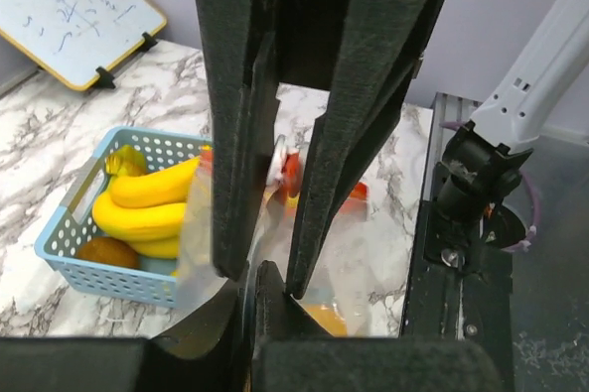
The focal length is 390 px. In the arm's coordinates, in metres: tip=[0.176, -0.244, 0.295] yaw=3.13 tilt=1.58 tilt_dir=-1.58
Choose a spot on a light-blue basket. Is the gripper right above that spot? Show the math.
Light-blue basket: pixel (71, 226)
Going straight down, the gripper lands at: (255, 269)
Gap right in the picture ≈ -0.200 m
Gap up in the picture ≈ 0.190 m
Picture right, in the arm's axes = (cos(yaw), sin(yaw)) = (cos(3.13), sin(3.13)) = (-1.000, 0.012)
Picture up, in the arm's axes = (-sin(yaw), cos(yaw)) = (-0.012, -1.000)
Move = gap right × picture right + gap up × picture up = -0.200 × (-1.000, 0.012) + 0.190 × (-0.012, -1.000) = (0.198, -0.192) m
Target = tip + move = (0.176, -0.244) + (0.198, -0.192) = (0.374, -0.436) m
Length of the move = √(0.198² + (-0.192)²) = 0.276 m
Lined up (within 0.02 m)? 0.276 ≥ 0.02, so no
